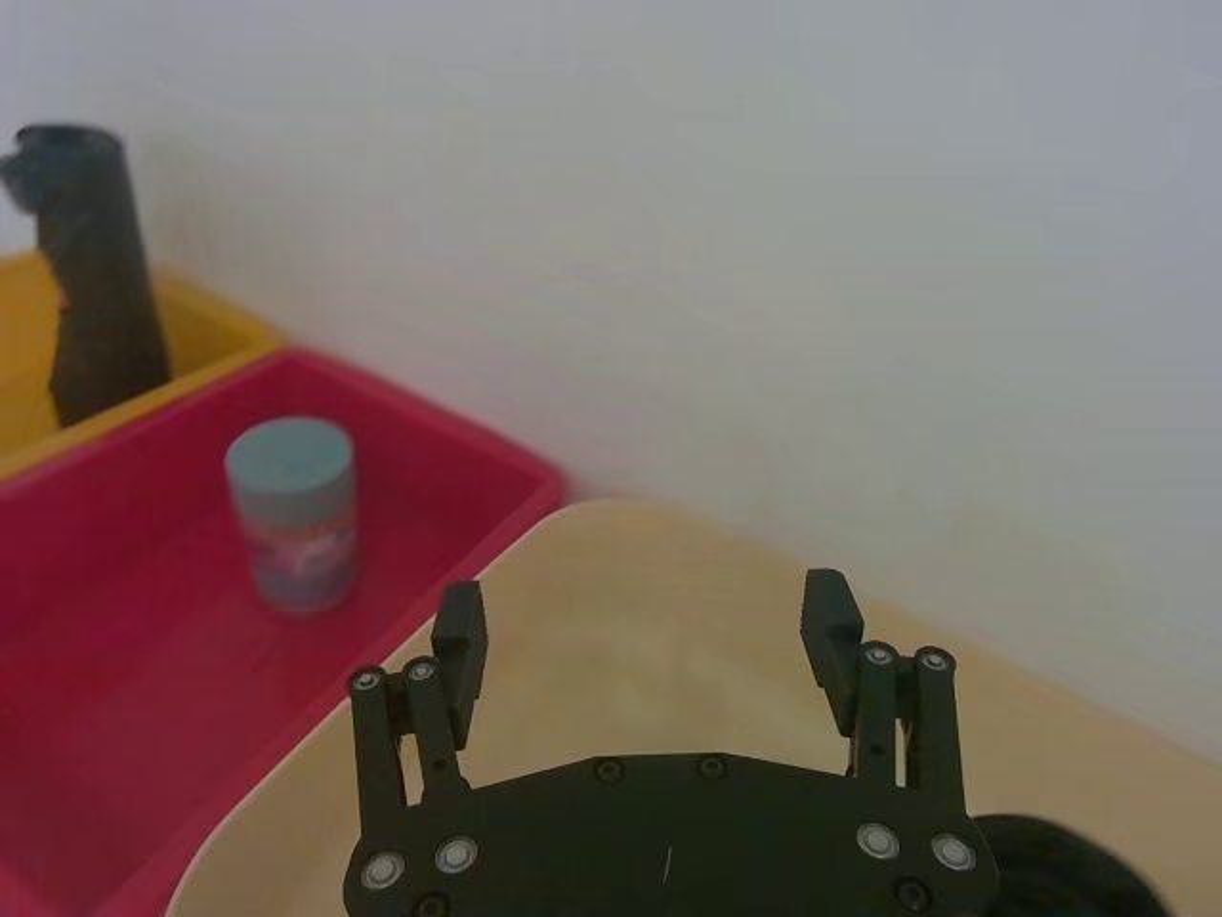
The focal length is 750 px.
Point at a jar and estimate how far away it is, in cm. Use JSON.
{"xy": [293, 512], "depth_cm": 29.9}
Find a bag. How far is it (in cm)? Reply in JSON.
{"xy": [86, 268], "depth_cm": 34.3}
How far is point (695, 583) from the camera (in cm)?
33.4
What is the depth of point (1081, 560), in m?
0.27
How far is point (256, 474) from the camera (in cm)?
29.7
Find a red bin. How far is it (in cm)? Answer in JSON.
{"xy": [115, 690], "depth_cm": 29.9}
